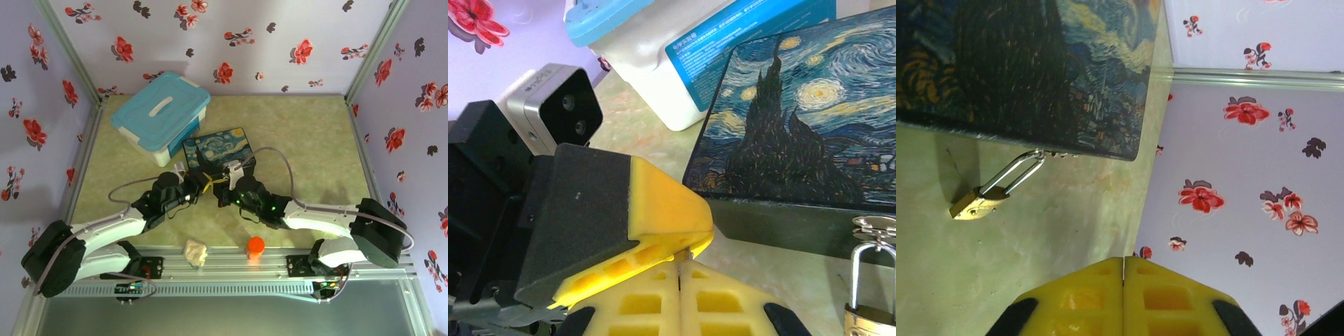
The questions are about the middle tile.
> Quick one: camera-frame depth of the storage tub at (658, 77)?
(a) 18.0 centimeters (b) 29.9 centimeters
(b) 29.9 centimeters
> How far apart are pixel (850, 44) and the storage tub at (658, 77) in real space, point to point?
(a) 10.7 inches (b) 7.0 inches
(b) 7.0 inches
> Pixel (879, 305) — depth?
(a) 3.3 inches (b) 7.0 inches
(b) 7.0 inches
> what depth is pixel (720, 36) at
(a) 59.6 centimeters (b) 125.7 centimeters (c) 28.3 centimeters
(c) 28.3 centimeters
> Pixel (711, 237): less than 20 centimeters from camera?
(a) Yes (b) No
(a) Yes
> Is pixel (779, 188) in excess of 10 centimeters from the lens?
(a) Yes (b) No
(a) Yes
